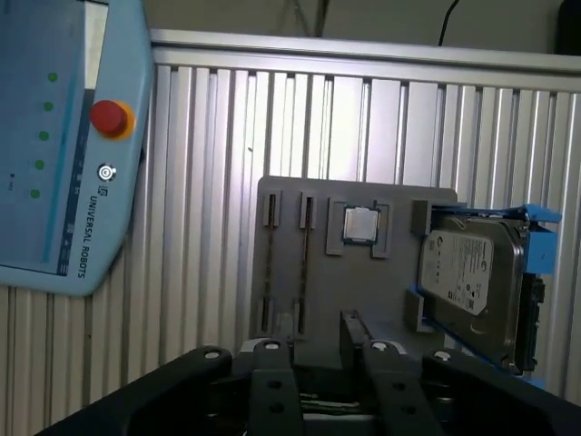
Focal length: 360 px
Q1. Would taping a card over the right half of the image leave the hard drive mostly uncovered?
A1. No.

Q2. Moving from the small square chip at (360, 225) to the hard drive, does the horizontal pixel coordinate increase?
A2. Yes.

